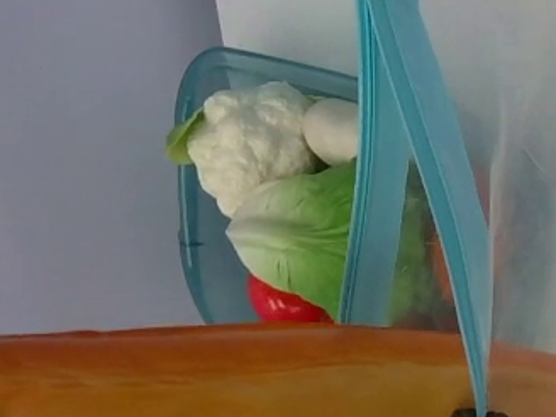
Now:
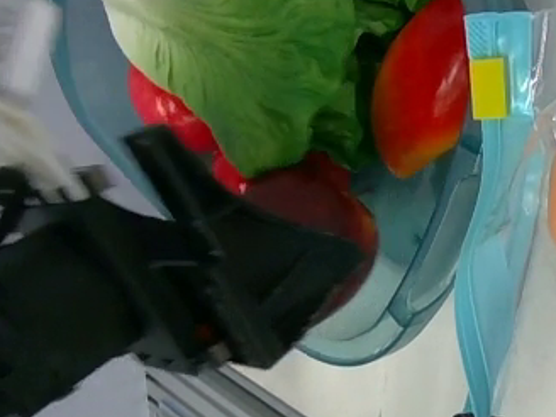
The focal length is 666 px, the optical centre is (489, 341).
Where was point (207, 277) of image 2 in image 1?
hidden
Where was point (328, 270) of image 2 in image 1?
moved
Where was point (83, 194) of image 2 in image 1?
moved
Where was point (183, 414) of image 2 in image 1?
out of view
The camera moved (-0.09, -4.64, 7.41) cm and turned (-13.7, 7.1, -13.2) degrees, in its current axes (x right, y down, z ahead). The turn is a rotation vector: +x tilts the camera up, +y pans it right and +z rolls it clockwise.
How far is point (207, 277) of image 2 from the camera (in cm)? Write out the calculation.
Same point in image 1: hidden, so can't triangulate
Estimated depth ≈ 25.4 cm
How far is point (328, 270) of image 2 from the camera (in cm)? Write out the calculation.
Same point in image 1: it moved, so can't triangulate
Estimated depth ≈ 30.5 cm
